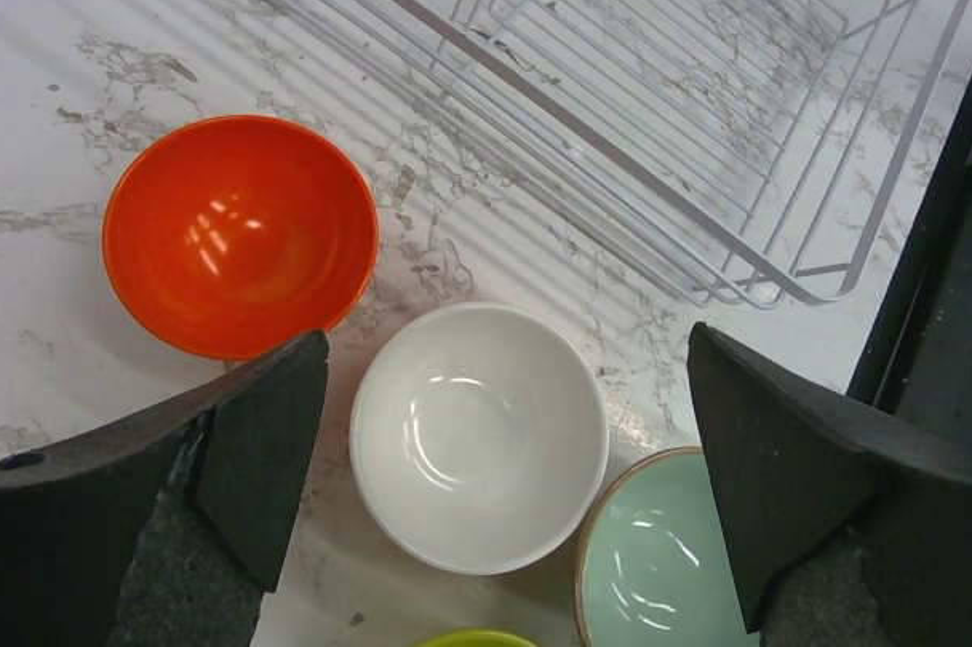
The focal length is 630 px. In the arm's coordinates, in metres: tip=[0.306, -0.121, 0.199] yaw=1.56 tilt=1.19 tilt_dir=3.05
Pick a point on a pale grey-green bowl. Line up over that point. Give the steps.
Pale grey-green bowl: at (654, 583)
Where the gripper would land: (436, 405)
Offset right in the picture ≈ 0.108 m
Offset up in the picture ≈ -0.085 m
Picture right, in the arm's axes = (cos(yaw), sin(yaw)) = (cos(1.56), sin(1.56)) = (0.011, 1.000)
Picture up, in the arm's axes = (-sin(yaw), cos(yaw)) = (-1.000, 0.011)
Move = offset right · picture right + offset up · picture up = 0.108 · (0.011, 1.000) + (-0.085) · (-1.000, 0.011) = (0.086, 0.107) m
New position = tip + move = (0.306, -0.121) + (0.086, 0.107) = (0.392, -0.014) m
Distance to move = √(0.086² + 0.107²) = 0.137 m
Already lined up (within 0.02 m)? 0.137 ≥ 0.02, so no
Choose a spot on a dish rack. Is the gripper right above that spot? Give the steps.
Dish rack: at (701, 63)
Where the gripper would land: (436, 405)
Offset right in the picture ≈ 0.178 m
Offset up in the picture ≈ 0.240 m
Picture right, in the arm's axes = (cos(yaw), sin(yaw)) = (cos(1.56), sin(1.56)) = (0.011, 1.000)
Picture up, in the arm's axes = (-sin(yaw), cos(yaw)) = (-1.000, 0.011)
Move = offset right · picture right + offset up · picture up = 0.178 · (0.011, 1.000) + 0.240 · (-1.000, 0.011) = (-0.238, 0.181) m
New position = tip + move = (0.306, -0.121) + (-0.238, 0.181) = (0.068, 0.060) m
Distance to move = √((-0.238)² + 0.181²) = 0.299 m
Lined up (within 0.02 m)? 0.299 ≥ 0.02, so no
